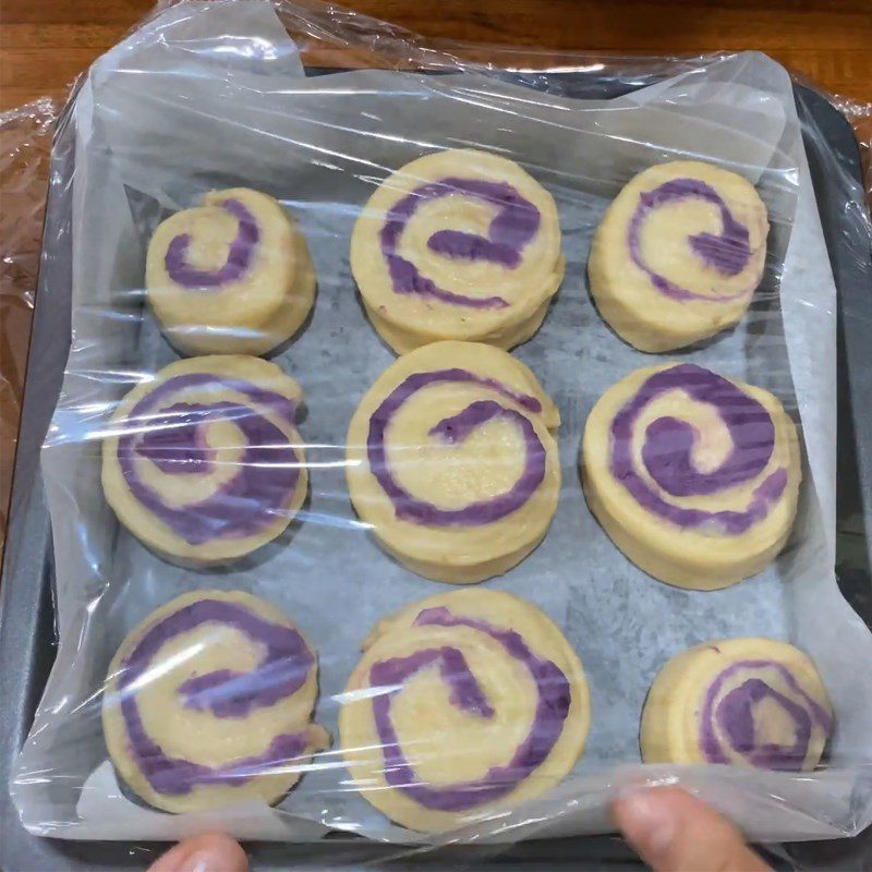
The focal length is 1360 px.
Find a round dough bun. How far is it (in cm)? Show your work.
Pixel: (463, 710)
Opposite edges: (352, 779), (568, 644)
Size in pixels = sqrt((568 - 352)^2 + (779 - 644)^2) = 255 px
Actual size ≈ 7.0 cm
Distance from the camera = focal length * actual size / size in pixels = 1360 * 7.0 / 255 = 37.3 cm
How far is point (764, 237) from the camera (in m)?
0.42
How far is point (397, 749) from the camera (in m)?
0.37
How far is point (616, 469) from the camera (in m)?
0.40
